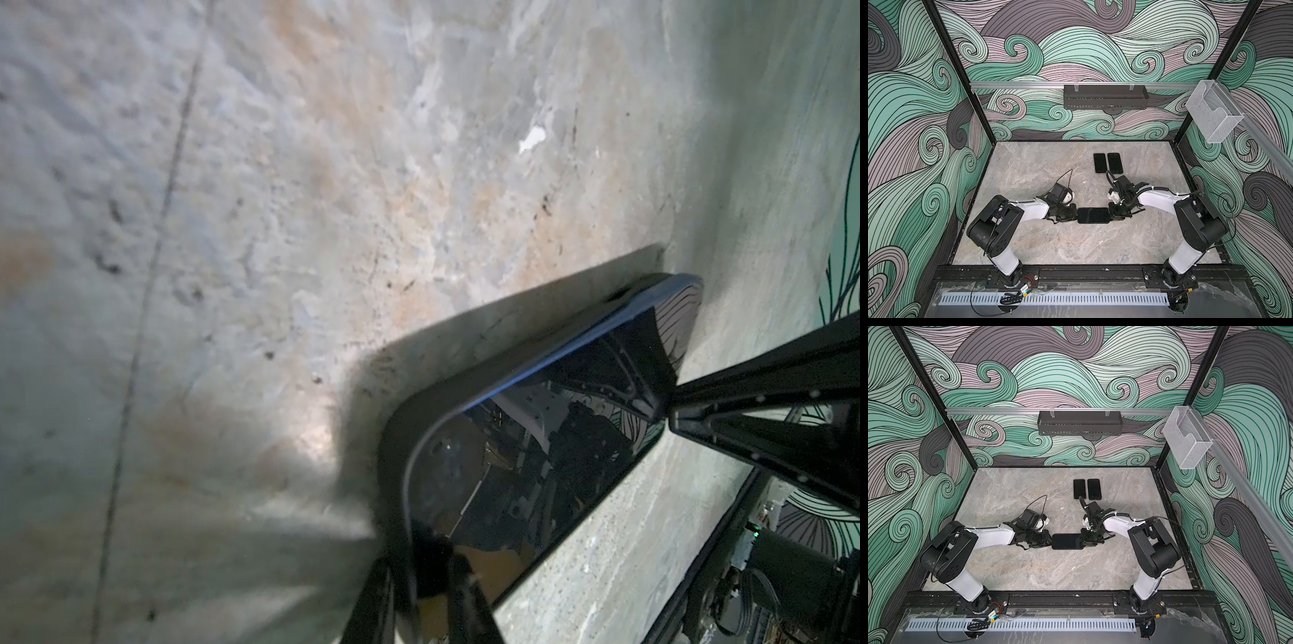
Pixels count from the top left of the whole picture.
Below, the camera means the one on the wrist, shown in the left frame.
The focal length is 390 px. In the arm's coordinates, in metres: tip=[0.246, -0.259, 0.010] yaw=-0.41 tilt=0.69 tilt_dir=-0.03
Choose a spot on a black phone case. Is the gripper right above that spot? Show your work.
Black phone case: pixel (390, 451)
Going straight down, the gripper lands at: (415, 576)
Offset right in the picture ≈ -0.007 m
Offset up in the picture ≈ 0.033 m
Picture right, in the arm's axes = (cos(yaw), sin(yaw)) = (cos(-0.41), sin(-0.41)) = (0.917, -0.399)
Picture up, in the arm's axes = (-sin(yaw), cos(yaw)) = (0.399, 0.917)
Move = offset right × picture right + offset up × picture up = -0.007 × (0.917, -0.399) + 0.033 × (0.399, 0.917) = (0.007, 0.033) m
Goal = tip + move = (0.246, -0.259) + (0.007, 0.033) = (0.253, -0.226) m
Length of the move = √(0.007² + 0.033²) = 0.034 m
Lined up (within 0.02 m)? 0.034 ≥ 0.02, so no
